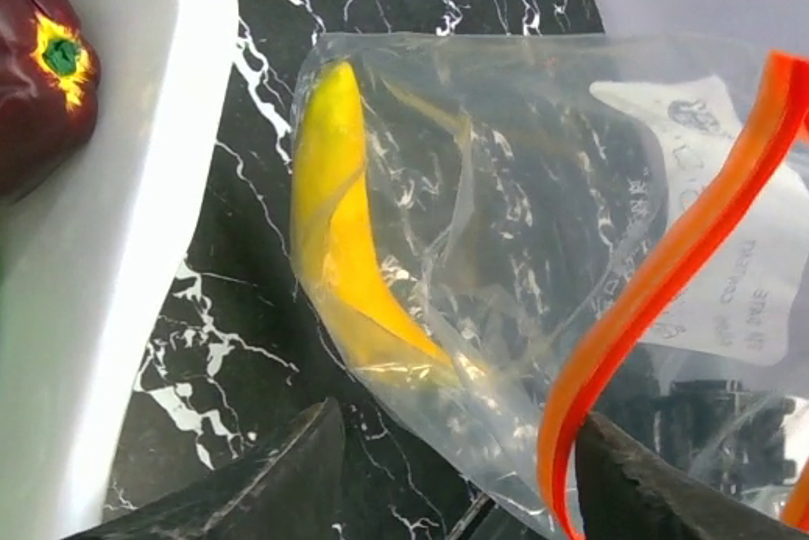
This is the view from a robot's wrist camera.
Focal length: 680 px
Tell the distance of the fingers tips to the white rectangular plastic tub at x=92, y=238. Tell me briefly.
Approximately 4.3 in.
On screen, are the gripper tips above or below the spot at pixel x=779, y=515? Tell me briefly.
In the shot, the gripper tips are above the spot at pixel x=779, y=515.
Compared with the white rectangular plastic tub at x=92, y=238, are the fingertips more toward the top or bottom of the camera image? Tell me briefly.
The fingertips are closer to the bottom edge than the white rectangular plastic tub at x=92, y=238.
